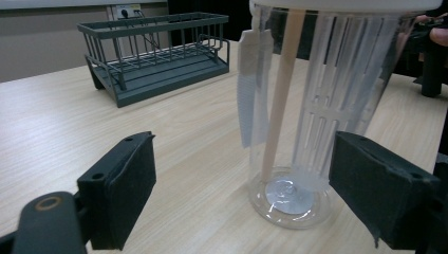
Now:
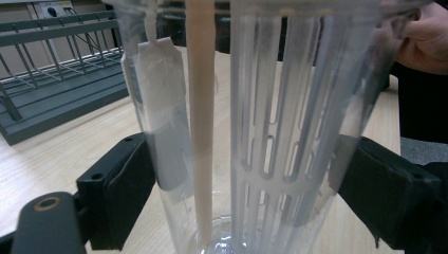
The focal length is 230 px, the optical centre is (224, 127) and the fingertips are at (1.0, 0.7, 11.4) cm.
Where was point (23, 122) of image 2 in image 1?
[128, 92]
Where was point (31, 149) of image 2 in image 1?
[133, 111]
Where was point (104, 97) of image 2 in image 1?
[181, 81]
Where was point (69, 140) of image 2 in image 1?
[158, 108]
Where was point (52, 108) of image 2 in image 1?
[146, 84]
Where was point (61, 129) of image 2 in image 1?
[152, 100]
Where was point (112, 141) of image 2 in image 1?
[189, 113]
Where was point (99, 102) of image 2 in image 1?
[177, 84]
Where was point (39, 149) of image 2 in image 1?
[139, 112]
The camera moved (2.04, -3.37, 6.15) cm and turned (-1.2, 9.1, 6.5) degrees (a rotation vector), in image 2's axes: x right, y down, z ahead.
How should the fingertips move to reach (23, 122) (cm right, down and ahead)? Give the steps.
Match in image 1: (128, 92)
Lens distortion: small
With the camera's turn undone = (128, 92) rotated by (1.2, -9.1, -6.5) degrees = (77, 98)
Parallax in x = 77 − 23 = 54 px
Pixels from centre = 77 − 224 = -147 px
Depth = (focal length × move right − pixels from centre × move ahead) ÷ parallax = (230 × 2.04 − (-147) × 6.15) ÷ 54 = (469.2 − (-904.05)) ÷ 54 = 1373.25 ÷ 54 = 25.4 cm
Right of the camera ≈ -22.4 cm
Down from the camera ≈ -0.6 cm
From the fingertips = (right, down, depth) − fingertips = (-22.4, -0.6, 25.4) − (1.0, 0.7, 11.4) = (-23.4, -1.3, 14.0) cm
Is that point where the fingertips would close? no
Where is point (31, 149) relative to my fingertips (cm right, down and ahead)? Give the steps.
Match in image 1: (133, 111)
Lens distortion: small
With the camera's turn undone = (133, 111) rotated by (1.2, -9.1, -6.5) degrees = (86, 118)
Parallax in x = 86 − 31 = 55 px
Pixels from centre = 86 − 224 = -138 px
Depth = (focal length × move right − pixels from centre × move ahead) ÷ parallax = (230 × 2.04 − (-138) × 6.15) ÷ 55 = (469.2 − (-848.7)) ÷ 55 = 1317.9 ÷ 55 = 24.0 cm
Right of the camera ≈ -20.4 cm
Down from the camera ≈ 2.4 cm
From the fingertips = (right, down, depth) − fingertips = (-20.4, 2.4, 24.0) − (1.0, 0.7, 11.4) = (-21.4, 1.7, 12.6) cm
Is that point where the fingertips would close? no
